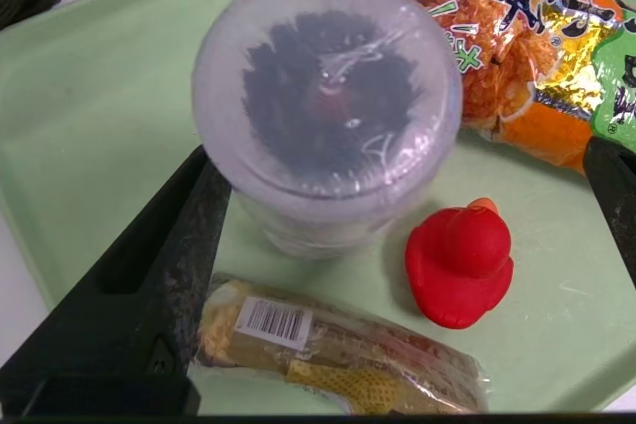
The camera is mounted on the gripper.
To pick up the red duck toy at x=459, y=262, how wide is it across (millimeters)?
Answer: 42 mm.
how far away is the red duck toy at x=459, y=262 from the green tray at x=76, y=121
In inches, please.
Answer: 7.1 in.
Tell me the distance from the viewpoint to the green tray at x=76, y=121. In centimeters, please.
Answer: 21.0 cm.
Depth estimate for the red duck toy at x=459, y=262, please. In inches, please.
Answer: 7.1 in.
